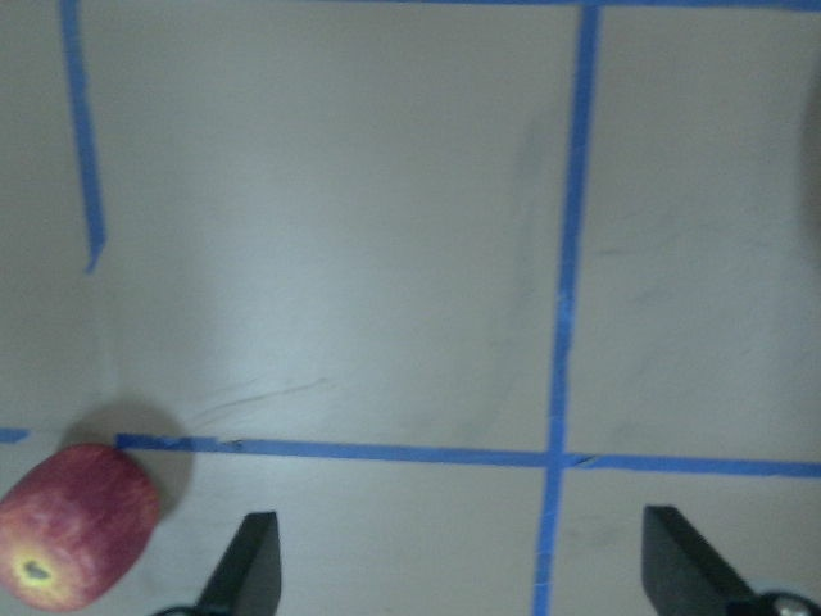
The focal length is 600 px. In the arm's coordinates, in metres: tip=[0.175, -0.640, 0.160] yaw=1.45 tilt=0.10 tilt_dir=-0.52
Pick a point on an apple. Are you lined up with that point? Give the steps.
Apple: at (78, 519)
Where the gripper would land: (448, 354)
Error right in the image ≈ -0.181 m
Error up in the image ≈ -0.067 m
Image right, in the arm's axes = (cos(yaw), sin(yaw)) = (cos(1.45), sin(1.45)) = (0.121, 0.993)
Image up, in the arm's axes = (-sin(yaw), cos(yaw)) = (-0.993, 0.121)
Move = error right × image right + error up × image up = -0.181 × (0.121, 0.993) + (-0.067) × (-0.993, 0.121) = (0.045, -0.188) m
New position = tip + move = (0.175, -0.640) + (0.045, -0.188) = (0.220, -0.828) m
Length of the move = √(0.045² + (-0.188)²) = 0.193 m
Lined up (within 0.02 m)? 0.193 ≥ 0.02, so no
